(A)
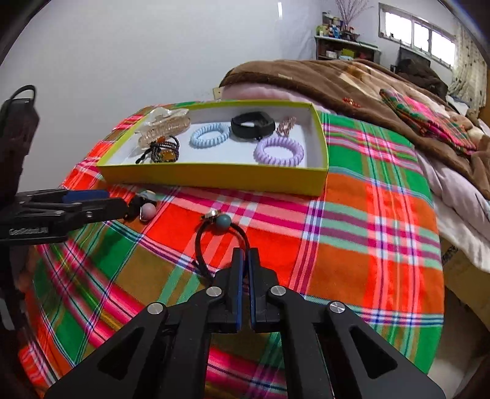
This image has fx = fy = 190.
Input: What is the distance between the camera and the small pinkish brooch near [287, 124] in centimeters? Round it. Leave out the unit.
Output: 25
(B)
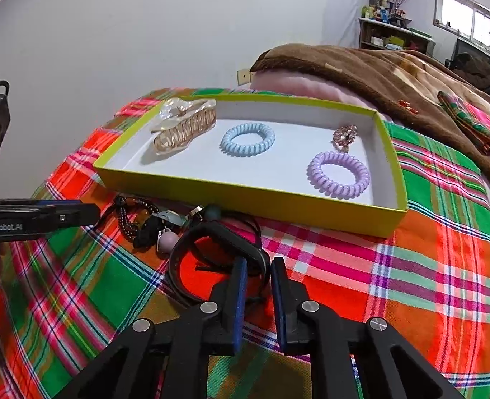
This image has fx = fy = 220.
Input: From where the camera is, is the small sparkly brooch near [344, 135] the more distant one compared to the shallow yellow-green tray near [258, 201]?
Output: yes
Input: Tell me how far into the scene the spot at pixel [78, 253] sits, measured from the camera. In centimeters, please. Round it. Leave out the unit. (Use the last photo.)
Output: 16
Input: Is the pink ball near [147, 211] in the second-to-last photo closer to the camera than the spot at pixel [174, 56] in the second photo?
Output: yes
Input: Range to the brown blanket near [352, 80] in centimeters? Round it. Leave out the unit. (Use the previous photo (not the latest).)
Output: 49
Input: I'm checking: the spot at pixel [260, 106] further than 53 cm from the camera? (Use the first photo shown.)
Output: no
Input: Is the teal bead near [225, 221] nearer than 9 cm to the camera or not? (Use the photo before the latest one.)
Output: no
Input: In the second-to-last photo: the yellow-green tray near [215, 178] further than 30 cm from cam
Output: no
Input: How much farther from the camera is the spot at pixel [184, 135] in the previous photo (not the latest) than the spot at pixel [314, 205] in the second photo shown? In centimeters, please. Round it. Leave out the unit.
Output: 13
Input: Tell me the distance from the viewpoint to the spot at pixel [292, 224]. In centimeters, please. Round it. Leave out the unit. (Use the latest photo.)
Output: 16
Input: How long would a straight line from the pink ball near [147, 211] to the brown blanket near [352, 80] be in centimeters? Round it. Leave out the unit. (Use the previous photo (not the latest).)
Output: 72
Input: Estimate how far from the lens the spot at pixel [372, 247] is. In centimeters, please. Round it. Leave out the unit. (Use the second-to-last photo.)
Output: 12
